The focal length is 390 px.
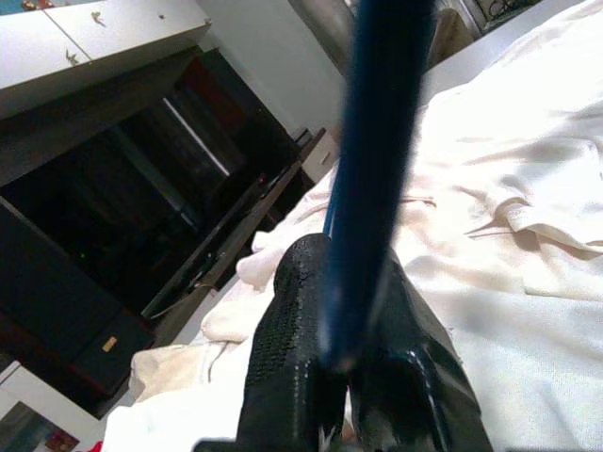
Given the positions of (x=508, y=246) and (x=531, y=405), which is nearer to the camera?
(x=531, y=405)

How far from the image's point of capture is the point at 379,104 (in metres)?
0.06

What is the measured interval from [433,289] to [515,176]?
0.09 metres

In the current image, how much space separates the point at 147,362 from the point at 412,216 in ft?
1.30

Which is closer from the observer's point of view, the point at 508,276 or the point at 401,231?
the point at 508,276

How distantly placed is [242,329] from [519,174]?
281 mm

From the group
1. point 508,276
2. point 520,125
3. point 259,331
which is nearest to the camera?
point 259,331

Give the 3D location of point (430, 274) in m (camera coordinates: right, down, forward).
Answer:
(0.080, 0.032, 0.250)

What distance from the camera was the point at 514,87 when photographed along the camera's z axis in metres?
0.47

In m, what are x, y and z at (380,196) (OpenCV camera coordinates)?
(0.013, -0.005, 0.066)

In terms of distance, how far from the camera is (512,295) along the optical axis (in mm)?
206

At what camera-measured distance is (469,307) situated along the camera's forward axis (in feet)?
0.69

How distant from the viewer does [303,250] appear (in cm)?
8.3

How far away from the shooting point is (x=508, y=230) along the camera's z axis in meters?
0.24

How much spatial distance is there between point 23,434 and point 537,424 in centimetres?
128.6

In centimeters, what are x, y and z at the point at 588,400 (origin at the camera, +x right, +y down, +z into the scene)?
(11.5, 7.2, 15.6)

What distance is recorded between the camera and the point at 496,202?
0.24 m

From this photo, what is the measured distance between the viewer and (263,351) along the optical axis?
0.211 feet

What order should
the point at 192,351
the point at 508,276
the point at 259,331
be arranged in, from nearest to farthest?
the point at 259,331, the point at 508,276, the point at 192,351

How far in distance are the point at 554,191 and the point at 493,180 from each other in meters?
0.04

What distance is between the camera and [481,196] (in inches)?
10.22

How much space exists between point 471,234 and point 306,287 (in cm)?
21.6

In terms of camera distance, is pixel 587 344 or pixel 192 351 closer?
pixel 587 344
